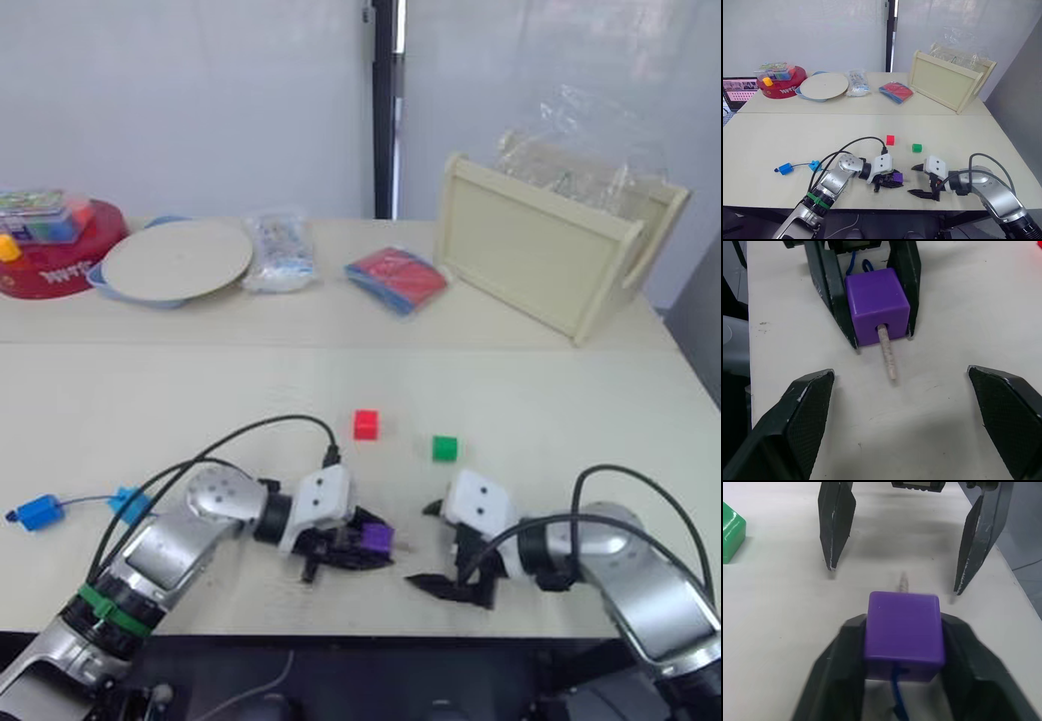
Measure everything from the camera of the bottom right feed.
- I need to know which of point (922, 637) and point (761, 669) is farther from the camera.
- point (761, 669)
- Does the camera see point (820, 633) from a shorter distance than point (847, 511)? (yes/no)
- yes
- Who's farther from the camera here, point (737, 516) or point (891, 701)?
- point (737, 516)
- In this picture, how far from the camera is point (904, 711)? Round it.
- ~0.08 m
